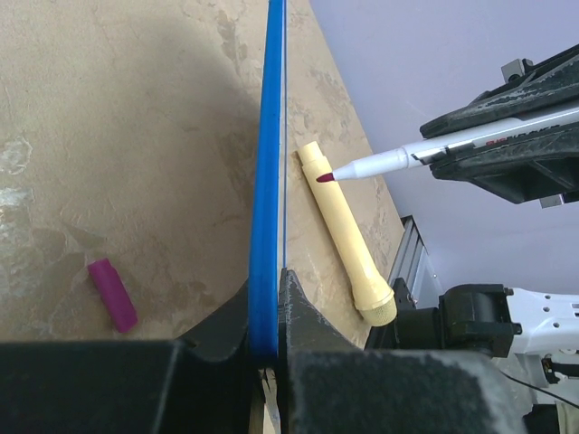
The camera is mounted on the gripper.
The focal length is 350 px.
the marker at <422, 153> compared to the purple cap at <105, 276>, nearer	the marker
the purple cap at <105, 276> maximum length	4.2 centimeters
